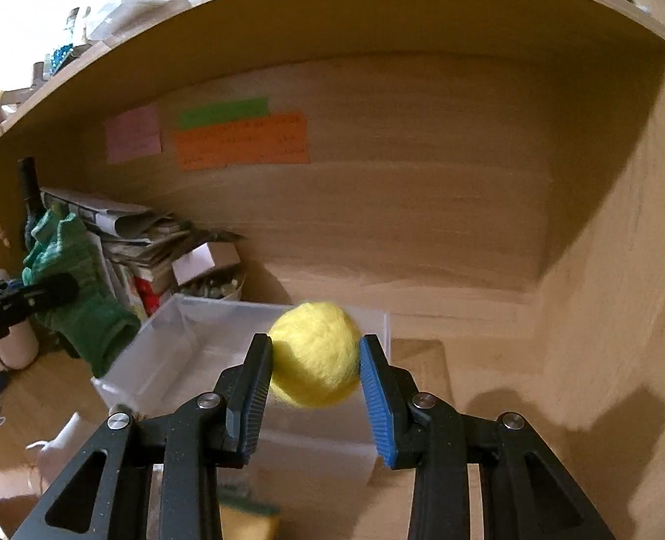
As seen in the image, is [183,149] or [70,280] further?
[183,149]

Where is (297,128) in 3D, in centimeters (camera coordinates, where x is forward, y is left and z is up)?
(33.6, 4.0, 16.9)

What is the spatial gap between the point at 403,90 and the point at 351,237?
0.634 ft

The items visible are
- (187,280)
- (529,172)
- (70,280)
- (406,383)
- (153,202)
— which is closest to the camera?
(406,383)

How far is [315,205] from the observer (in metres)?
0.375

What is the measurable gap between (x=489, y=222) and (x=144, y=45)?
395 millimetres

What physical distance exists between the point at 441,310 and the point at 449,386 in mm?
131

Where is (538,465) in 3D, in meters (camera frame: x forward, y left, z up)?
(0.050, -0.051, -0.047)

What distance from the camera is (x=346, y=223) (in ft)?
1.236

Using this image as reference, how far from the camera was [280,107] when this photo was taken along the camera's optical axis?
1.072ft

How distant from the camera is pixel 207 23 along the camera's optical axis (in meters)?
0.140

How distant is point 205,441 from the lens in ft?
0.195

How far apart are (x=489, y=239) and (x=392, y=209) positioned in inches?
5.10

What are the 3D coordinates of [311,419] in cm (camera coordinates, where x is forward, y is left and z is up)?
(26.2, 1.9, -14.1)

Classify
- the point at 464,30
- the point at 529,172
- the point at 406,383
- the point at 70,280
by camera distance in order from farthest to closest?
the point at 529,172
the point at 464,30
the point at 70,280
the point at 406,383

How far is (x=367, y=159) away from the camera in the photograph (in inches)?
13.30

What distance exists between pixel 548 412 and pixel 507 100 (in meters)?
0.341

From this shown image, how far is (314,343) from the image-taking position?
4.76 inches

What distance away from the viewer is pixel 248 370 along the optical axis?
91 mm

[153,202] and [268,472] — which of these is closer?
[268,472]

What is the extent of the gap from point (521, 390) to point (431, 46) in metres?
0.365

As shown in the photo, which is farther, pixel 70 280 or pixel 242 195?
pixel 242 195

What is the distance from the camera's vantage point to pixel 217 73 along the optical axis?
289mm
